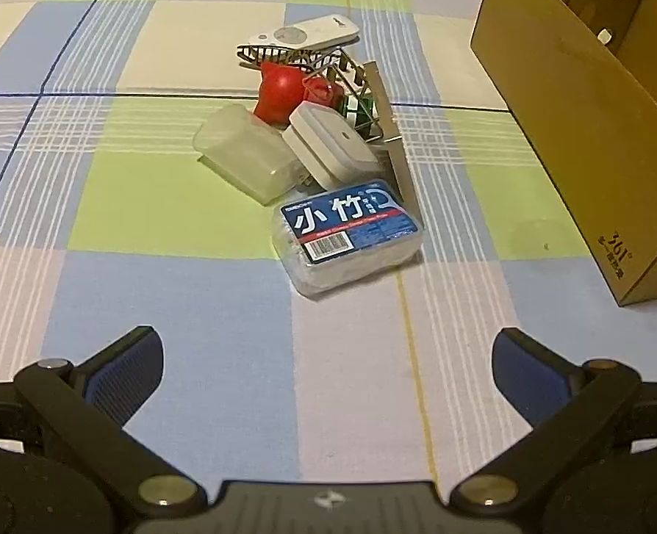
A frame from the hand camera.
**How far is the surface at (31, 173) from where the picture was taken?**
Approx. 36.9 cm

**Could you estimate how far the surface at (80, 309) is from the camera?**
Approx. 31.1 cm

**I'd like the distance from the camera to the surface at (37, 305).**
Approx. 30.7 cm

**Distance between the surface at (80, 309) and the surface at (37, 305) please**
Approx. 3.0 cm

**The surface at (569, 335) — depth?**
Approx. 34.2 cm

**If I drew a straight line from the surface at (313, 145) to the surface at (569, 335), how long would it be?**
Approx. 21.3 cm

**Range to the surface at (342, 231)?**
Approx. 33.3 cm

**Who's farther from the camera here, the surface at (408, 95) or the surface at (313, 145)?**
The surface at (408, 95)

